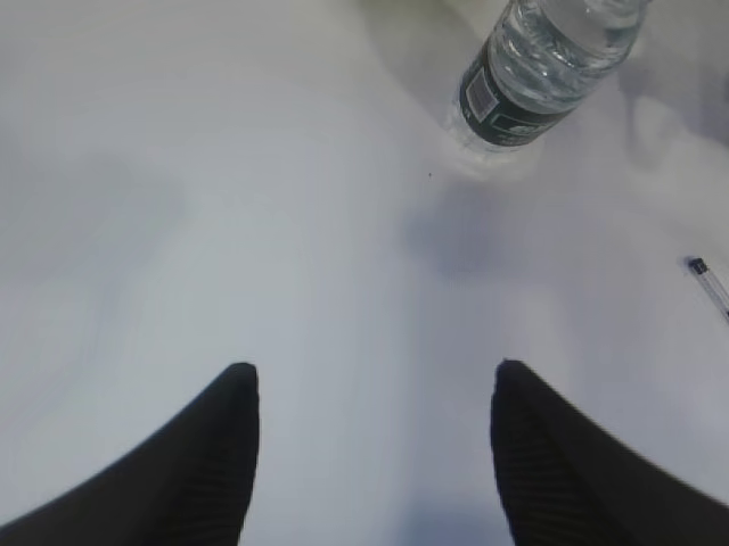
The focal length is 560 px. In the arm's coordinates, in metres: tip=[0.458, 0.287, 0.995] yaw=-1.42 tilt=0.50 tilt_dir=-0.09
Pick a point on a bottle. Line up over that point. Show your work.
Bottle: at (550, 50)
Spot straight below the gripper: (323, 350)
Offset right in the image ≈ 0.094 m
Offset up in the image ≈ 0.137 m
Image right, in the arm's axes = (cos(yaw), sin(yaw)) = (cos(-1.42), sin(-1.42)) = (0.150, -0.989)
Image up, in the arm's axes = (-sin(yaw), cos(yaw)) = (0.989, 0.150)
Move = offset right * image right + offset up * image up = 0.094 * (0.150, -0.989) + 0.137 * (0.989, 0.150) = (0.150, -0.072) m
Goal = tip + move = (0.458, 0.287) + (0.150, -0.072) = (0.608, 0.215) m
Distance to move = sqrt(0.150^2 + (-0.072)^2) = 0.166 m
Lined up already (within 0.02 m)? 0.166 >= 0.02, so no
